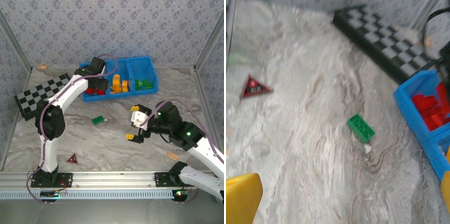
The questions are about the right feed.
jaw tips to the loose green lego @ (361,128) forward along the gripper's pointing direction: 294mm
the loose green lego @ (361,128) left-right offset from the gripper axis: right by 25mm
